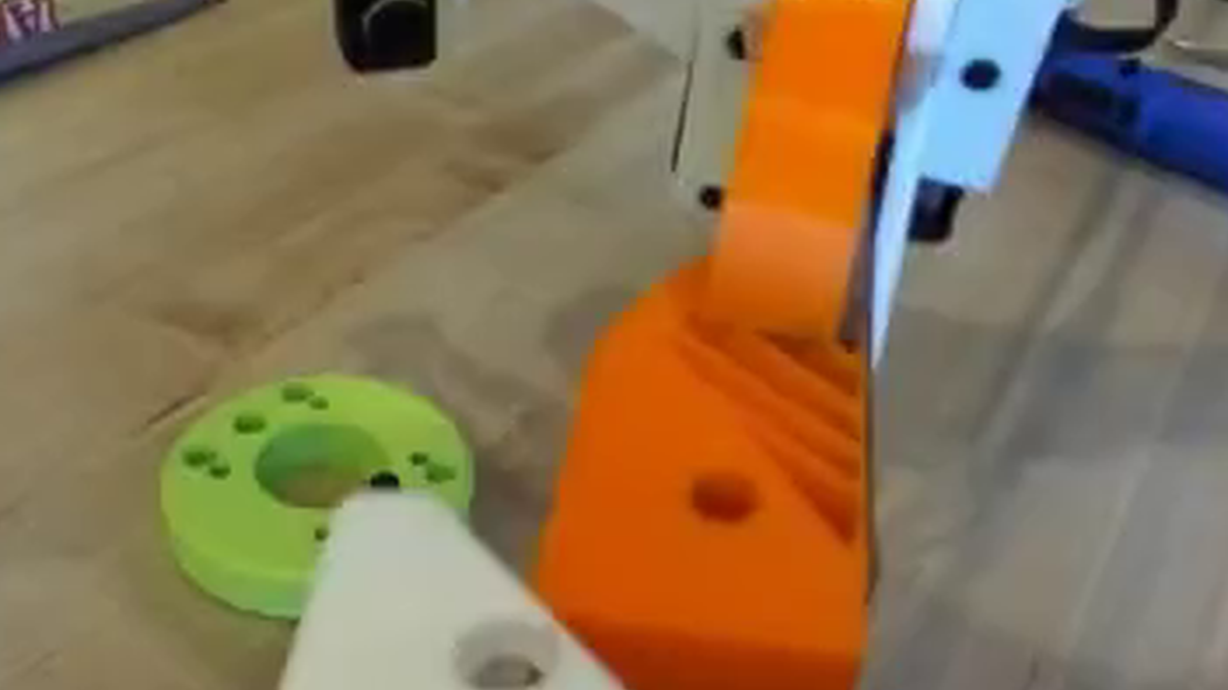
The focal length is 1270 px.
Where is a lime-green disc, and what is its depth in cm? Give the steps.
Pixel: (316, 436)
Edge pixels: (176, 558), (432, 407)
Apparent size = sqrt((432 - 176)^2 + (558 - 407)^2) = 297 px
Physical size: about 8.8 cm
Depth = focal length * physical size / apparent size = 1270 * 8.8 / 297 = 37.6 cm
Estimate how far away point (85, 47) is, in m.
0.602
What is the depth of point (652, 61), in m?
0.677
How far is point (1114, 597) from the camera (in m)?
0.399
